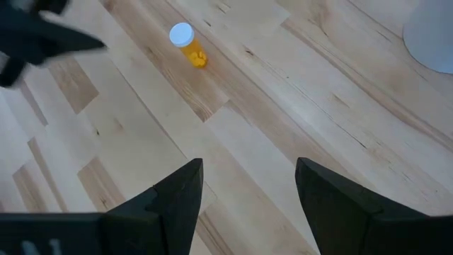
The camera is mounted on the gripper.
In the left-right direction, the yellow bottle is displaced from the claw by 0.06 m left.
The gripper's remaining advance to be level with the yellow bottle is 0.18 m.
